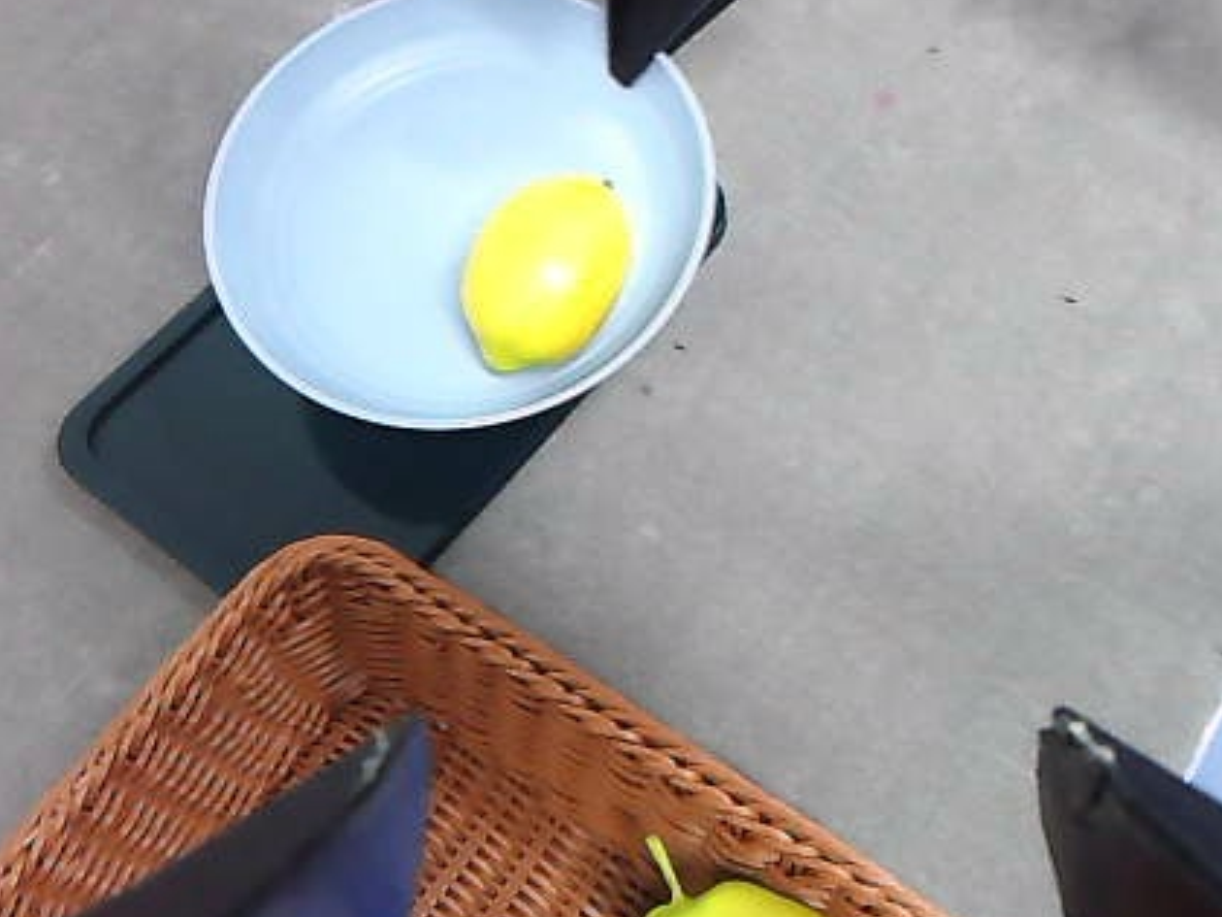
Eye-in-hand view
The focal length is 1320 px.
Operator: is the lemon too wide for a gripper opening of 3 cm? (yes/no)
Robot: yes
Operator: Is it left or right that the plate at <353, 141> needs to move in order to be horizontally centred in the image?
Robot: right
Operator: Horizontally, relative to the lemon, is the plate at <353, 141> left or right in the picture?
Robot: left
